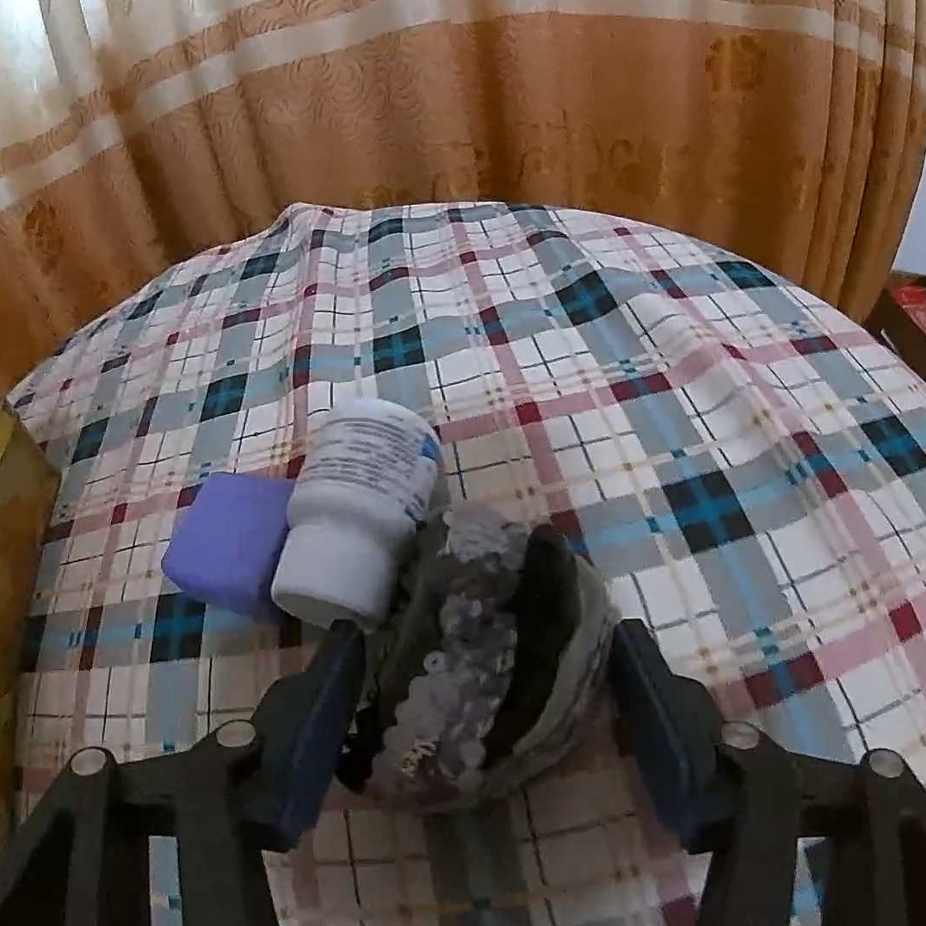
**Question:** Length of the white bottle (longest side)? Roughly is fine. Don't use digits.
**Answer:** six centimetres

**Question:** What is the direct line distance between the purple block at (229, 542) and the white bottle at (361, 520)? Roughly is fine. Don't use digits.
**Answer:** five centimetres

